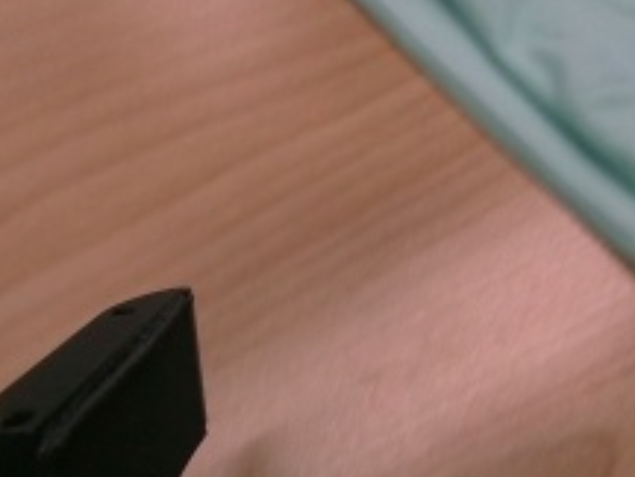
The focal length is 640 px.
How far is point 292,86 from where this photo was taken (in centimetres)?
17.4

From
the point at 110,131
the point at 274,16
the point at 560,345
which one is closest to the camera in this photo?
the point at 560,345

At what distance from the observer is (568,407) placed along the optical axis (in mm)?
118

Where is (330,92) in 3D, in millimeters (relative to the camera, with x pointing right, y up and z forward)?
(4, 38, 172)

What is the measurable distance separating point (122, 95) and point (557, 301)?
0.122 m

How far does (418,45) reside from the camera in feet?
0.577

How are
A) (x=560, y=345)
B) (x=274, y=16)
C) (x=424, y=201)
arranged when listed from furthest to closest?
(x=274, y=16) → (x=424, y=201) → (x=560, y=345)

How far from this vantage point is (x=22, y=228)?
156 millimetres

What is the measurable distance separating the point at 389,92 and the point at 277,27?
0.134ft

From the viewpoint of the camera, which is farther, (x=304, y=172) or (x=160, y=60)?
(x=160, y=60)

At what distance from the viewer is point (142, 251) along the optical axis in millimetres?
149

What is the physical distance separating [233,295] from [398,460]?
0.050 m

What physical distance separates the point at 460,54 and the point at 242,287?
8.7 centimetres

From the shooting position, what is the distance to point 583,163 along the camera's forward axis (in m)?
0.150

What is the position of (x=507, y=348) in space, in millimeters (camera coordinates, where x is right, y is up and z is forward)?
(39, -23, 126)

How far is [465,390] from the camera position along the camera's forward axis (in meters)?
0.122

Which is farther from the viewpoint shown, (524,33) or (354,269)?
(524,33)

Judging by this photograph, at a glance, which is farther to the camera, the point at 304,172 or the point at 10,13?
the point at 10,13

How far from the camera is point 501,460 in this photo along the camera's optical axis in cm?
11.4

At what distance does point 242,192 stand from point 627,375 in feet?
0.312

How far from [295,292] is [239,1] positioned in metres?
0.101

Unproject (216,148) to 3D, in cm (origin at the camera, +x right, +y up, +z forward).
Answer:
(-2.4, 2.2, 16.4)

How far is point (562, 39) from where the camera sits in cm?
17.4
